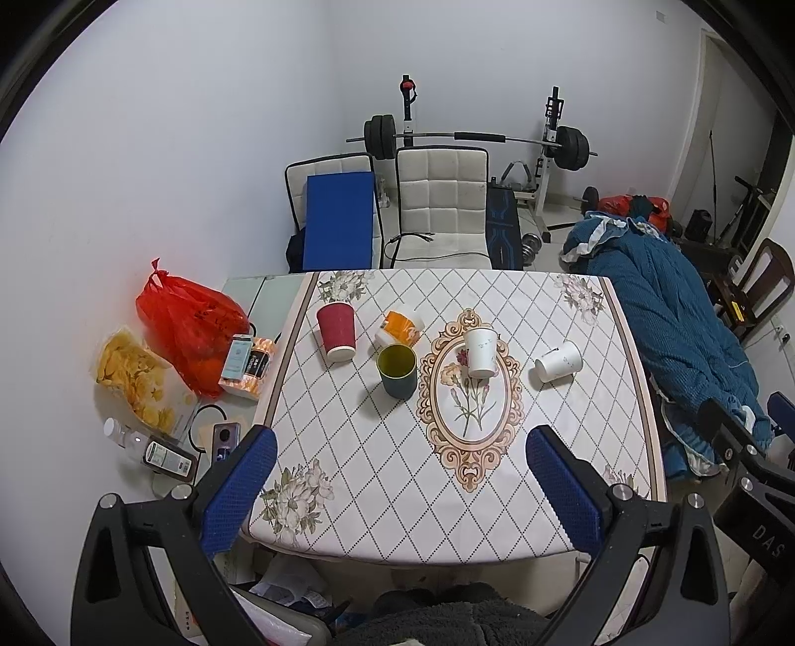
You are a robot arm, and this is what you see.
If the photo were rotated 90 degrees clockwise, which would be further right: the phone or the red cup located at (335, 317)? The red cup
If paper is unrolled rightward across the image from beyond both, which of the phone or the small white cup located at (481, 339) vanishes under it first? The phone
Knock the red cup located at (335, 317) into the small white cup located at (481, 339): which way does the small white cup located at (481, 339) go on camera, left or right? Right
In top-left-origin pixel coordinates, would checking whether the y of the red cup located at (335, 317) exceeds the y of the phone return true? No
After the wrist spins the camera 180 degrees about its viewing axis, where does the phone appear, left or right? Right
